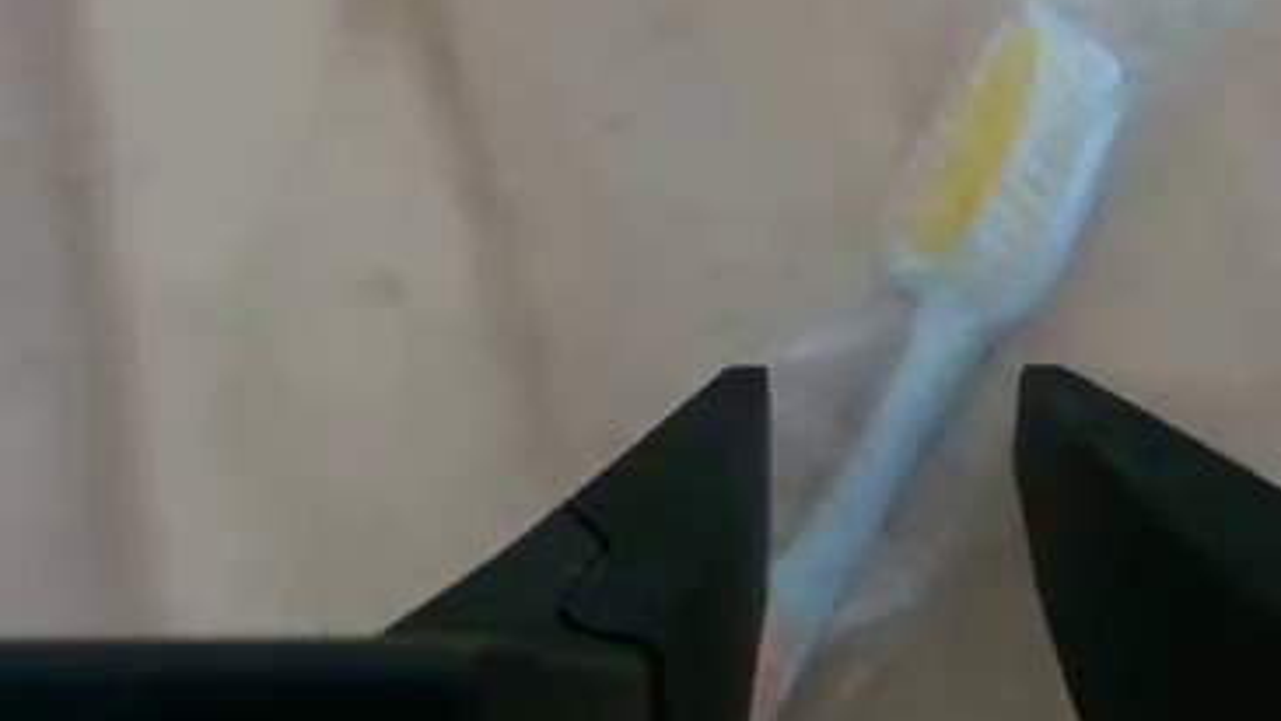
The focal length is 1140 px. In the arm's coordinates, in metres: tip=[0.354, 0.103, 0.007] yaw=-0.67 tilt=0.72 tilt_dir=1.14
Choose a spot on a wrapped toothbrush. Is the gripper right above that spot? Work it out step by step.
Wrapped toothbrush: at (971, 246)
Where the gripper would land: (905, 425)
Offset right in the image ≈ 0.008 m
Offset up in the image ≈ 0.019 m
Image right, in the arm's axes = (cos(yaw), sin(yaw)) = (cos(-0.67), sin(-0.67)) = (0.784, -0.621)
Image up, in the arm's axes = (-sin(yaw), cos(yaw)) = (0.621, 0.784)
Move = offset right · image right + offset up · image up = 0.008 · (0.784, -0.621) + 0.019 · (0.621, 0.784) = (0.018, 0.010) m
New position = tip + move = (0.354, 0.103) + (0.018, 0.010) = (0.372, 0.113) m
Length of the move = √(0.018² + 0.010²) = 0.021 m
Lined up (within 0.02 m)? 0.021 ≥ 0.02, so no
